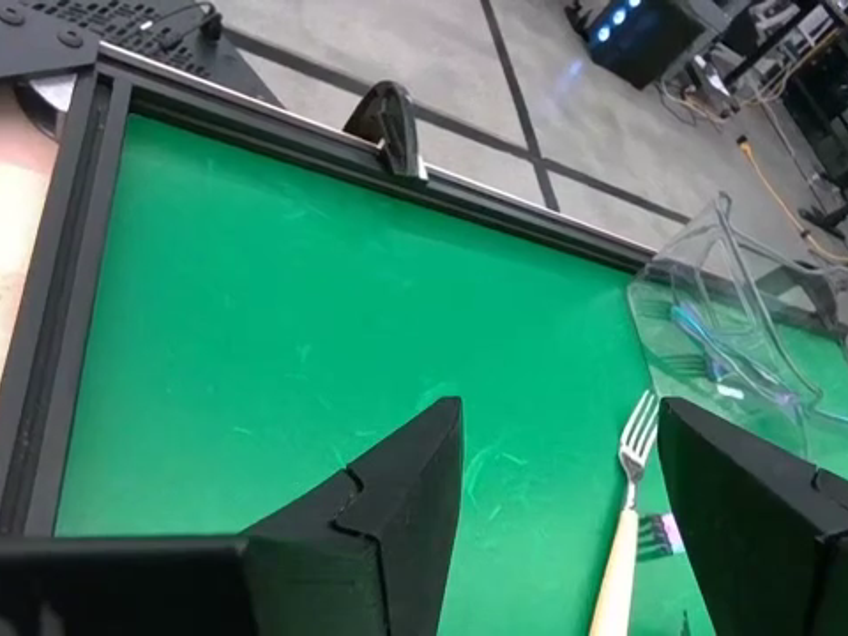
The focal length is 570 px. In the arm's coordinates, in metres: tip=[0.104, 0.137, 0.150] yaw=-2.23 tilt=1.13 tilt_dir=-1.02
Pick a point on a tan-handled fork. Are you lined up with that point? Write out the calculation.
Tan-handled fork: at (638, 433)
Where the gripper would land if lowered straight down: (278, 587)
Offset right in the image ≈ 0.212 m
Offset up in the image ≈ 0.126 m
Image right, in the arm's axes = (cos(yaw), sin(yaw)) = (cos(-2.23), sin(-2.23)) = (-0.612, -0.790)
Image up, in the arm's axes = (-sin(yaw), cos(yaw)) = (0.790, -0.612)
Move = offset right × image right + offset up × image up = 0.212 × (-0.612, -0.790) + 0.126 × (0.790, -0.612) = (-0.030, -0.245) m
New position = tip + move = (0.104, 0.137) + (-0.030, -0.245) = (0.074, -0.108) m
Distance to move = √((-0.030)² + (-0.245)²) = 0.247 m
Lined up (within 0.02 m)? 0.247 ≥ 0.02, so no
